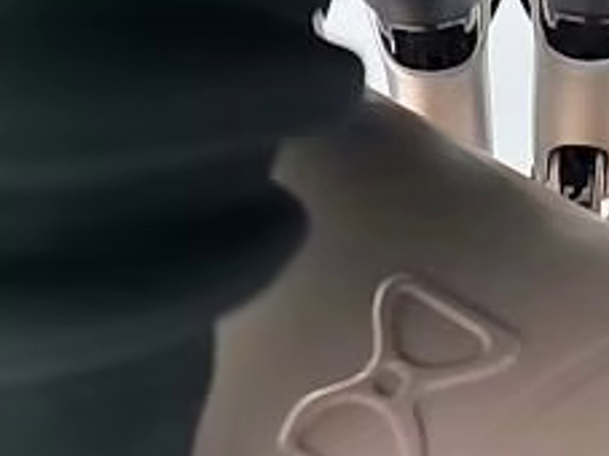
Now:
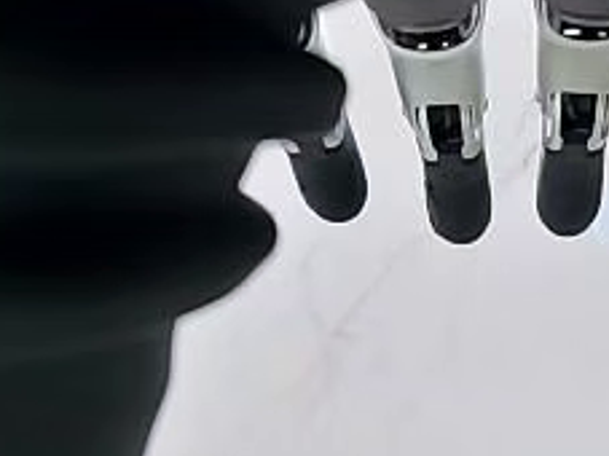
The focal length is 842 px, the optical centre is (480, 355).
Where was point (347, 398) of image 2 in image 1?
hidden
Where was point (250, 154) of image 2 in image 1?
on the gripper
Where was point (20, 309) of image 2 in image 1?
on the gripper
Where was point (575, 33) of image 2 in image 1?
on the gripper
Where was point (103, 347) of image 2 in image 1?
on the gripper
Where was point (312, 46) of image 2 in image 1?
on the gripper
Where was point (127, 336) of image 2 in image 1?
on the gripper
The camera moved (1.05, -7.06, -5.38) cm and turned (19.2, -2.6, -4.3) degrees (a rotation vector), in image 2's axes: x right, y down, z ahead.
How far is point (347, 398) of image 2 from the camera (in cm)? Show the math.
In image 1: hidden, so can't triangulate
Depth: about 96.7 cm
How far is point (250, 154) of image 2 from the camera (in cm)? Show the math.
In image 1: it moves with the camera, so can't triangulate
Depth: about 6.7 cm
